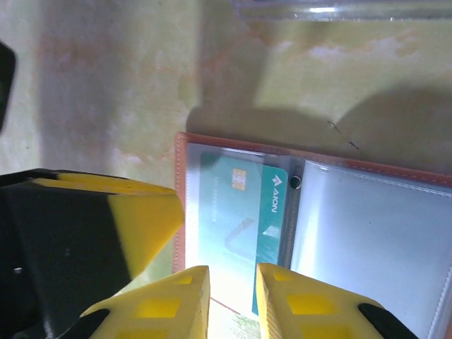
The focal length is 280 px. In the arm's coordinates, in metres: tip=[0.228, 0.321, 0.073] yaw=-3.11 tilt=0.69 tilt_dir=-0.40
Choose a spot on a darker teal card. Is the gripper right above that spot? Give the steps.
Darker teal card: at (271, 212)
Spot straight below the gripper: (294, 231)
Error right in the picture ≈ -0.011 m
Error up in the picture ≈ 0.007 m
Picture right, in the arm's axes = (cos(yaw), sin(yaw)) = (cos(-3.11), sin(-3.11)) = (-1.000, -0.032)
Picture up, in the arm's axes = (-sin(yaw), cos(yaw)) = (0.032, -1.000)
Move = error right × picture right + error up × picture up = -0.011 × (-1.000, -0.032) + 0.007 × (0.032, -1.000) = (0.011, -0.007) m
New position = tip + move = (0.228, 0.321) + (0.011, -0.007) = (0.239, 0.314) m
Distance to move = √(0.011² + (-0.007)²) = 0.013 m
Lined up (within 0.02 m)? 0.013 < 0.02, so yes
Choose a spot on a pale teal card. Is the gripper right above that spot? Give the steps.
Pale teal card: at (229, 204)
Spot straight below the gripper: (294, 231)
Error right in the picture ≈ -0.037 m
Error up in the picture ≈ 0.007 m
Picture right, in the arm's axes = (cos(yaw), sin(yaw)) = (cos(-3.11), sin(-3.11)) = (-1.000, -0.032)
Picture up, in the arm's axes = (-sin(yaw), cos(yaw)) = (0.032, -1.000)
Move = error right × picture right + error up × picture up = -0.037 × (-1.000, -0.032) + 0.007 × (0.032, -1.000) = (0.037, -0.006) m
New position = tip + move = (0.228, 0.321) + (0.037, -0.006) = (0.265, 0.315) m
Distance to move = √(0.037² + (-0.006)²) = 0.037 m
Lined up (within 0.02 m)? 0.037 ≥ 0.02, so no
